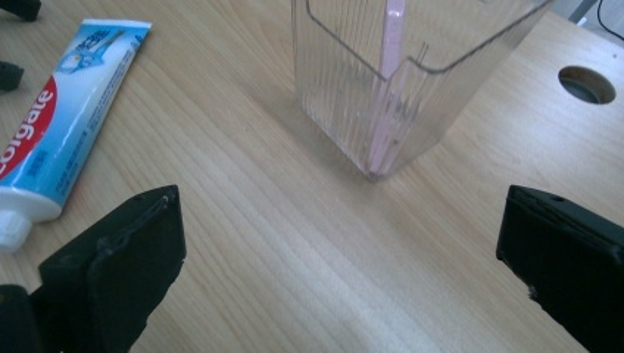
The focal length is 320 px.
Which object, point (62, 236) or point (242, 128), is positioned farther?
point (242, 128)

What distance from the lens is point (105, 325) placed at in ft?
0.184

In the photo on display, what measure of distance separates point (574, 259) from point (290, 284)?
15.0 centimetres

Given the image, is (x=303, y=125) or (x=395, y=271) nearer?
(x=395, y=271)

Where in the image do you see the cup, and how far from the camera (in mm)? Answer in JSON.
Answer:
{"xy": [346, 94], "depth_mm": 191}

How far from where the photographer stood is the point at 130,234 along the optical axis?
6.2 cm

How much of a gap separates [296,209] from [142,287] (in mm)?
150

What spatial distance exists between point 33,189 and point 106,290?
0.168 meters

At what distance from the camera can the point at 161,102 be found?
253 mm

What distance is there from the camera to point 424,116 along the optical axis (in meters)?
0.168

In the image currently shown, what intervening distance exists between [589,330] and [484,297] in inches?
5.76

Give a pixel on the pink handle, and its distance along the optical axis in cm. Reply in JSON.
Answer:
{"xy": [392, 41], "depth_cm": 20.3}

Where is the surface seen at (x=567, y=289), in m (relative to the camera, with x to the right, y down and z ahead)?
(0.053, 0.023, 0.066)

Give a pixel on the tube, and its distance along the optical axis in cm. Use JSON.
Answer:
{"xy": [66, 111], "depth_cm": 20.8}

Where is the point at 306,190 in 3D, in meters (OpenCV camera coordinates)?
(-0.003, 0.010, 0.222)

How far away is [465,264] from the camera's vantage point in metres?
0.202

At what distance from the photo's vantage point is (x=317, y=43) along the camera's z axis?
0.188m

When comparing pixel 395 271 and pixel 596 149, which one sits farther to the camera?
pixel 596 149

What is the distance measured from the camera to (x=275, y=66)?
0.280 m

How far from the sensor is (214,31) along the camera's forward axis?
0.299 metres
